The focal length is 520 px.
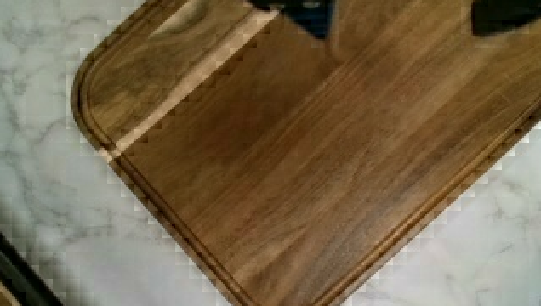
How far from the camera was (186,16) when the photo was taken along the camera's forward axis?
0.482m

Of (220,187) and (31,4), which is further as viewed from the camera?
(31,4)

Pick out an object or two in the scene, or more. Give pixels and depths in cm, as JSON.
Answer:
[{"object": "handle", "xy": [11, 286], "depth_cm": 38.9}, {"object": "dark cutting board", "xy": [330, 145], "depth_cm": 44.7}]

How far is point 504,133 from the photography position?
0.439 m

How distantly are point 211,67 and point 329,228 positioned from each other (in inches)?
6.92

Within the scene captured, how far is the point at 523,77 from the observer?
0.444m

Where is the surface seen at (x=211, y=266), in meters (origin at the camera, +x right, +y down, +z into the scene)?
(-0.050, 0.096, 0.448)

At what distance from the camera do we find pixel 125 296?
464 mm

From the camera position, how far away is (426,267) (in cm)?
44.2

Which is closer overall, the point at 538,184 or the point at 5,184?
the point at 538,184

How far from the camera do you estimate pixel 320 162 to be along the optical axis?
446mm

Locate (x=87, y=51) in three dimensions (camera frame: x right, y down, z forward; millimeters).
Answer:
(-168, -93, 498)

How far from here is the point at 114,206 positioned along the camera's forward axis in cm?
47.5

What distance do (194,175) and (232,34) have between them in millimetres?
130

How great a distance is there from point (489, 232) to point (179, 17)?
33.2 centimetres

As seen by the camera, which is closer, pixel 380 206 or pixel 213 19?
pixel 380 206

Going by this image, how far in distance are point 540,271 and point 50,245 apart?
0.426 m

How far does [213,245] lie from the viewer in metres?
0.448
